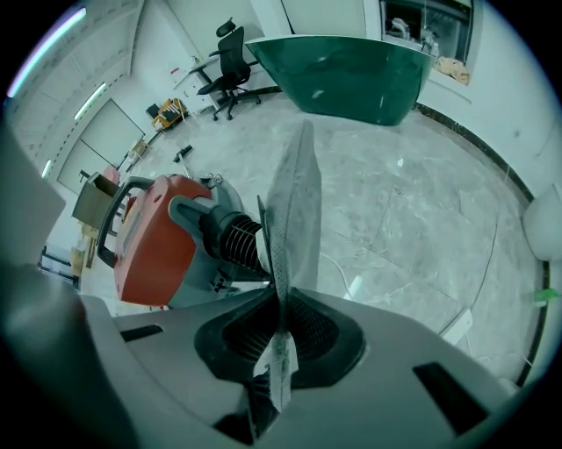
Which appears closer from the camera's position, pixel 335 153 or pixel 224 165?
pixel 335 153

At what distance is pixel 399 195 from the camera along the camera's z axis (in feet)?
1.504

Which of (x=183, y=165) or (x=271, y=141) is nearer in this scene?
(x=271, y=141)

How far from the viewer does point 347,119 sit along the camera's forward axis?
728 millimetres

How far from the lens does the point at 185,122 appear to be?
215.3 cm

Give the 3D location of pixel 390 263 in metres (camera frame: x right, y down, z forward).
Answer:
(0.385, 0.135, 0.385)

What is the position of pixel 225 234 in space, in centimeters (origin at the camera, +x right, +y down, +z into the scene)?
(-5.5, 0.9, 12.4)

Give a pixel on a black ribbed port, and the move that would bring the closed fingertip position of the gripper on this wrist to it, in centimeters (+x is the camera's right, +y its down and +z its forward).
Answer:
(233, 236), offset (-4.0, -4.2, 1.7)

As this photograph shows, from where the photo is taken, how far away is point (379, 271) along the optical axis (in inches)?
15.27

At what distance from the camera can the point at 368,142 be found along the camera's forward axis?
0.609m

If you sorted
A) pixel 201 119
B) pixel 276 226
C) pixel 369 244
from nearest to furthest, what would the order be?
pixel 276 226
pixel 369 244
pixel 201 119

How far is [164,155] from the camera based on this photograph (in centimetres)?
157.7

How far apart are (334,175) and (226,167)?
2.269ft

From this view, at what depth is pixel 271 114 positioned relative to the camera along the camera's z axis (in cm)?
100.2

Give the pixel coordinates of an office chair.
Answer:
(229, 62)

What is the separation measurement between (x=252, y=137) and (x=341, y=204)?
852 millimetres

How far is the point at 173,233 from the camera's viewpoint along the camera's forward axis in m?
0.122

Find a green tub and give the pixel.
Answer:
(351, 74)

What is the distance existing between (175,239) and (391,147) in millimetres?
966

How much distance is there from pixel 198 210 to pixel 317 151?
72.5cm
